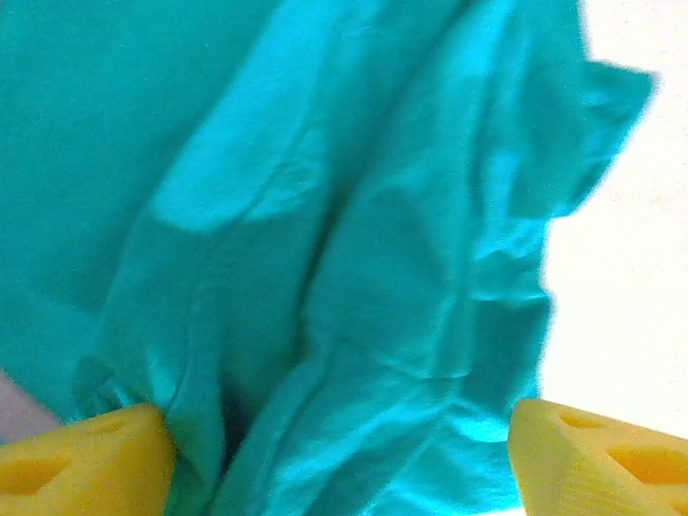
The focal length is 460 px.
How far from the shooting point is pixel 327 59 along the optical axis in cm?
10.5

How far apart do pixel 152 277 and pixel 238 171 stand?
0.028m

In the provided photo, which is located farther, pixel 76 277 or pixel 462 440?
pixel 462 440

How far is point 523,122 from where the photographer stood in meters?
0.122

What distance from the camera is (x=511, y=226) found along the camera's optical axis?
0.397 ft

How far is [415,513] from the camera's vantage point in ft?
0.455

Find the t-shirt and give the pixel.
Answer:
(346, 207)

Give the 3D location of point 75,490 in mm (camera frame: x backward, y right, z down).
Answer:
(-61, -36, 31)

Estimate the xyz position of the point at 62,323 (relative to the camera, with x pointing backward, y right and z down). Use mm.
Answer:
(-104, -65, 15)

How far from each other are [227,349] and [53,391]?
0.053m

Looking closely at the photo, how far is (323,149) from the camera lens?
0.334 ft

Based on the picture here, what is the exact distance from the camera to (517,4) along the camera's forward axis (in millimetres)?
119

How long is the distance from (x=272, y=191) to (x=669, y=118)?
137 millimetres

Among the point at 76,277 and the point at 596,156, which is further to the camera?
the point at 596,156

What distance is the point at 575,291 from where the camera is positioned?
0.151 metres

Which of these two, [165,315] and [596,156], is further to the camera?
[596,156]

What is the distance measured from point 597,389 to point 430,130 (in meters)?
0.115

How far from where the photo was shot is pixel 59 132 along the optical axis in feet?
0.336
